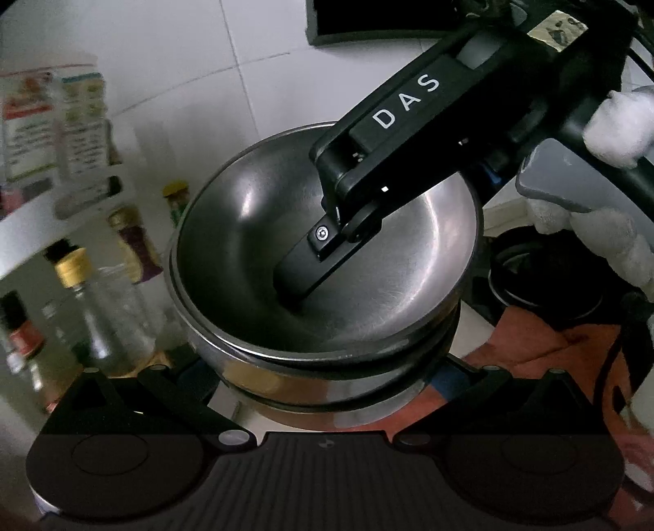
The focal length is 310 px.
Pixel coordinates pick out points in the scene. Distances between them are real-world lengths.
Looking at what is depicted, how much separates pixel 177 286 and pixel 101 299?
196 millimetres

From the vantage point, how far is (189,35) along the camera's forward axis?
1.089 ft

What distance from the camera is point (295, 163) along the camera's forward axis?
14.6 centimetres

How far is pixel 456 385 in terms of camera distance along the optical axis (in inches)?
3.97

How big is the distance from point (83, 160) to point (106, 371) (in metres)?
0.199

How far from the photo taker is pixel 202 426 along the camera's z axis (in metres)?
0.065

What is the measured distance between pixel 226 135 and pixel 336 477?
1.589 feet

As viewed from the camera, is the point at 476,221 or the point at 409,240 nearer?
the point at 476,221

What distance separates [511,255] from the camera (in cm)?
44.3

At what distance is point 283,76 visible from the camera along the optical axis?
1.334 ft

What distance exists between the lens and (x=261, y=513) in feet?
0.127

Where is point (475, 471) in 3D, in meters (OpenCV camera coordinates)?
(0.029, 0.038, 0.046)

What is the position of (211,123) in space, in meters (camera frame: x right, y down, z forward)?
(-0.181, -0.242, 0.408)

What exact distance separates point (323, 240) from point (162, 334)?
0.263 m

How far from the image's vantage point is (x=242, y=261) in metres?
0.142

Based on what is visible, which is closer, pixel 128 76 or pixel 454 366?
pixel 454 366

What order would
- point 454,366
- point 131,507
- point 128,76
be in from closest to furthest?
point 131,507 < point 454,366 < point 128,76
